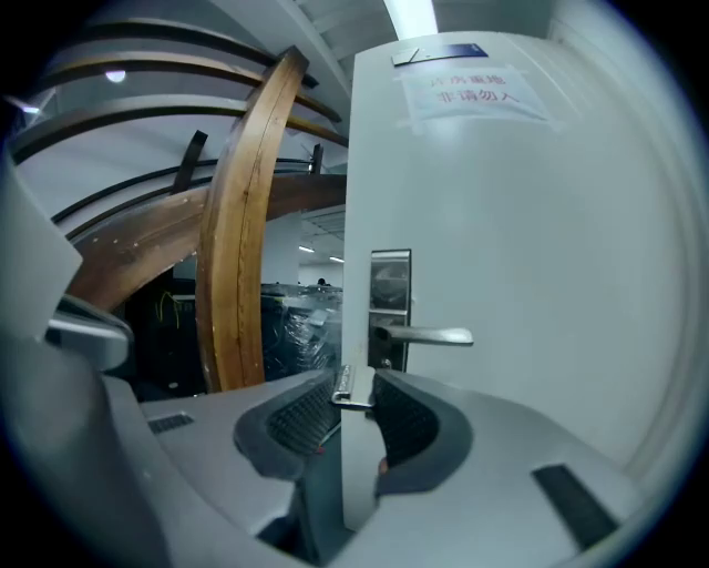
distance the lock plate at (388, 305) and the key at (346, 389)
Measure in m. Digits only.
0.186
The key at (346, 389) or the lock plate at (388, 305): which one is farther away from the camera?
lock plate
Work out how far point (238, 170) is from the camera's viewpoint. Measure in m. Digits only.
0.353
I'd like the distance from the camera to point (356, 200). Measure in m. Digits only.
0.306
